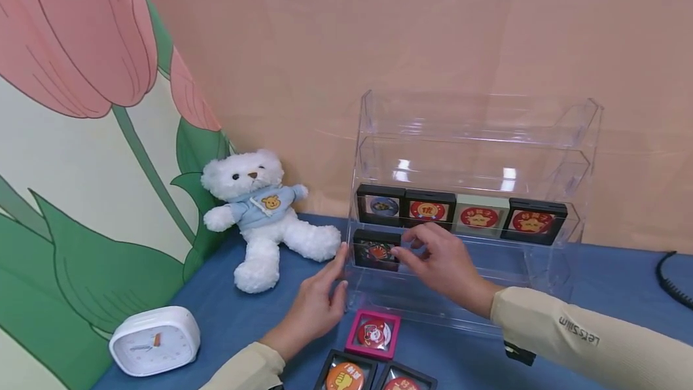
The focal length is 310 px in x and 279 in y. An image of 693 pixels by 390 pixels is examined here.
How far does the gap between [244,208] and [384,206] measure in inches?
11.63

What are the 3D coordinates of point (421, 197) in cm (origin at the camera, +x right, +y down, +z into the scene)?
(10.8, 0.4, 43.7)

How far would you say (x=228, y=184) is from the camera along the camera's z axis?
1.993 ft

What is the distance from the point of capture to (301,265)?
0.613m

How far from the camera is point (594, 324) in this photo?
0.269 meters

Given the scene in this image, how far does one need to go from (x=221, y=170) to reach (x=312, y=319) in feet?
1.199

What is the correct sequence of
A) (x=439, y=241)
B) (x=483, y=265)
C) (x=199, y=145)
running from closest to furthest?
(x=439, y=241)
(x=483, y=265)
(x=199, y=145)

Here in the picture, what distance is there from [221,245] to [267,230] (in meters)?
0.129

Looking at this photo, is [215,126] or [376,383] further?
[215,126]

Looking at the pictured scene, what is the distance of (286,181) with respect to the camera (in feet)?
2.399

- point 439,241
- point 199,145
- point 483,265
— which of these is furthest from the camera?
point 199,145

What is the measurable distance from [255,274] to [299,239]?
0.386 ft

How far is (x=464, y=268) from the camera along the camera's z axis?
0.367 m

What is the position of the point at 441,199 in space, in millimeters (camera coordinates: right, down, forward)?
(137, 8, 435)

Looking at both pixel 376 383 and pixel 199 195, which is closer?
pixel 376 383

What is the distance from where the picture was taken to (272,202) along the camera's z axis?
0.624 m

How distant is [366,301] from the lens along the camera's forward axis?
535mm

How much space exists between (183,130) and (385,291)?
0.488 m

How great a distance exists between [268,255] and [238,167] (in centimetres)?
19.3

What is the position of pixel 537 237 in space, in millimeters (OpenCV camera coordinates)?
(272, 67, 420)

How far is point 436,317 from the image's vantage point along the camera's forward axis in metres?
0.477

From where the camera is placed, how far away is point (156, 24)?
1.663 ft
